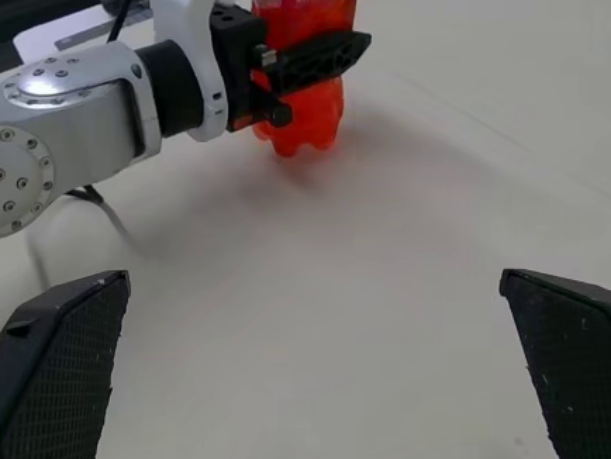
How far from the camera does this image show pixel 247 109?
1.039 ft

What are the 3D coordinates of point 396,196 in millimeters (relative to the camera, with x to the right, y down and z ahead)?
(58, -21, 365)

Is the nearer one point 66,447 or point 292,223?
point 66,447

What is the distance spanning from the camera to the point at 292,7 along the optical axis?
30.8 cm

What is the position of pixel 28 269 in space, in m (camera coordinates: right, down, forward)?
(-0.181, 0.026, 0.348)

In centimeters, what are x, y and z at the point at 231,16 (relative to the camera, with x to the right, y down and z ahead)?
(-4.0, -11.5, 29.7)

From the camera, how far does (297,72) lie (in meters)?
0.315

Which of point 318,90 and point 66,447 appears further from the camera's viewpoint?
point 318,90

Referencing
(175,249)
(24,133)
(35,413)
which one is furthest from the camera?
(175,249)

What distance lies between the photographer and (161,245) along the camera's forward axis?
351mm

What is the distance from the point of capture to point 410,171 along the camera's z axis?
38.3 cm

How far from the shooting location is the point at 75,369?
0.245 ft

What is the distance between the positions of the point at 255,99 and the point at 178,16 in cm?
6.3

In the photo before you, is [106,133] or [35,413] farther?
[106,133]

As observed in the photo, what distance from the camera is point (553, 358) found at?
3.57 inches

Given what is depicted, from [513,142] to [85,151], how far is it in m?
0.282

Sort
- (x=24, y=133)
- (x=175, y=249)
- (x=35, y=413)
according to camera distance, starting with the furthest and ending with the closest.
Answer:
(x=175, y=249)
(x=24, y=133)
(x=35, y=413)

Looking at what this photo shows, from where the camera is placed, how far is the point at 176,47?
0.946ft

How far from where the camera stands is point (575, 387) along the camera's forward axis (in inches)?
3.34

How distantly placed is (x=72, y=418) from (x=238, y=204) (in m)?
0.303

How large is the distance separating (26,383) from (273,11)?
28.8cm

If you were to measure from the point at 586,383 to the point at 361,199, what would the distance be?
11.32 inches
